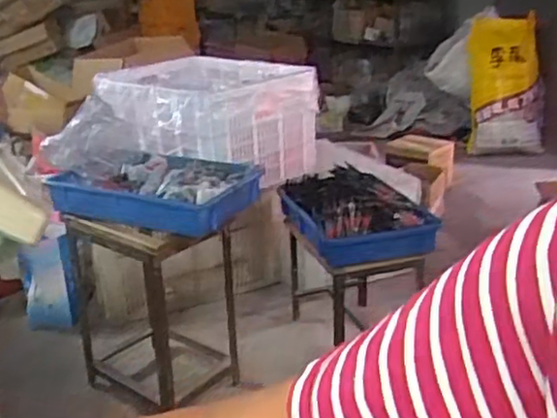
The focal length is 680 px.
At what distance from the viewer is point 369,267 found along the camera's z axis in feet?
5.191

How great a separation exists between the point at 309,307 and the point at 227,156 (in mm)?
488

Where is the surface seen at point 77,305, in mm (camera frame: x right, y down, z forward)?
(-599, 288, 1969)

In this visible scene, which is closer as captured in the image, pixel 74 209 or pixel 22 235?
pixel 22 235

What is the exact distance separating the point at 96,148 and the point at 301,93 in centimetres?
61.9

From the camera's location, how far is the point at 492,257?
247 mm

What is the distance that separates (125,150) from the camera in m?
1.686

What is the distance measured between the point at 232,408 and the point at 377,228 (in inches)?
48.85

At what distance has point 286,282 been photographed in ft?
7.008

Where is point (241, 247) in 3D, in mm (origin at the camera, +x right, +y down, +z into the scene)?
(-112, 118, 2054)

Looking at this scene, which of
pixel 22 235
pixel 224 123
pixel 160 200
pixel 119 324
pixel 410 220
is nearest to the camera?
pixel 22 235

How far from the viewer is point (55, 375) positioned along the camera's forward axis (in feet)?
6.670

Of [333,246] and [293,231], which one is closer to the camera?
[333,246]

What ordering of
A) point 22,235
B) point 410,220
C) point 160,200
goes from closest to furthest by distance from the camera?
1. point 22,235
2. point 160,200
3. point 410,220

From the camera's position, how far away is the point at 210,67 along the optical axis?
2232 millimetres

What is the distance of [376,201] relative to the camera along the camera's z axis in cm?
164.5

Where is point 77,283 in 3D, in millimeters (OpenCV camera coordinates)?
(-587, 219, 1942)

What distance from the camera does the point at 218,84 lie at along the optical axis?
2.260 m

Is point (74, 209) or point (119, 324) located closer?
point (74, 209)

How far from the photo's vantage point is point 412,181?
208.9 centimetres

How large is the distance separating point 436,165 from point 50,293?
149.9 cm

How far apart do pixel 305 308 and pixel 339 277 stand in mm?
356

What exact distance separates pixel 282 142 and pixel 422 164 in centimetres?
88.8
